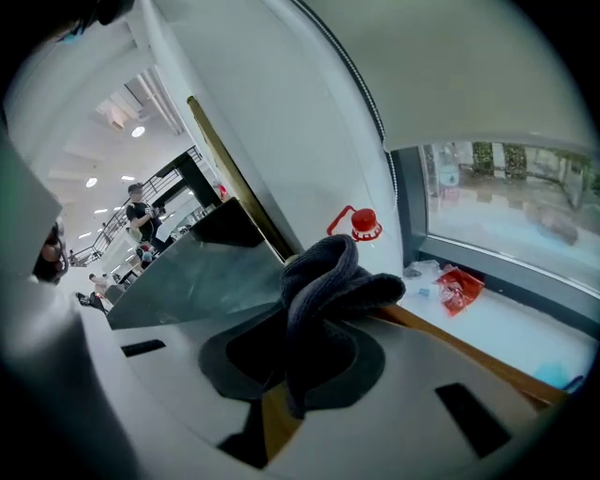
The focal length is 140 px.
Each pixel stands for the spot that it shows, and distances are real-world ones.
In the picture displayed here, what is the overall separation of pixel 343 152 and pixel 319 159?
0.149ft

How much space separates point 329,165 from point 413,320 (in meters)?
0.20

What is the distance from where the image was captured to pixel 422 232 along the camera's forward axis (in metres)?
0.34

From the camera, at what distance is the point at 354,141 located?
18.6cm

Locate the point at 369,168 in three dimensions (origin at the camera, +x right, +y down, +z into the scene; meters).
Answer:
(0.120, -0.116, 0.212)

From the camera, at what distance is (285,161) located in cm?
15.6

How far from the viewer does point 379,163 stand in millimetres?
219

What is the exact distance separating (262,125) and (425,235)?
508mm

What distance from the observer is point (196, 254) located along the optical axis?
0.440ft

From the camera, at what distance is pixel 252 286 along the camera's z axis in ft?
0.57

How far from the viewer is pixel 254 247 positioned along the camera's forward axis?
0.16 m

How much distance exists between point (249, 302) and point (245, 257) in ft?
0.22

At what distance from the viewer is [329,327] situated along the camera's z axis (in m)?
0.07

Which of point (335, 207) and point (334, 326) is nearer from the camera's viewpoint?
point (334, 326)

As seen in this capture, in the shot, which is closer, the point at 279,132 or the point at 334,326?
the point at 334,326

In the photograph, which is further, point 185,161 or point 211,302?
point 185,161

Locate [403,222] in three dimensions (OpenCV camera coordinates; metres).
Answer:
(0.250, -0.033, 0.292)
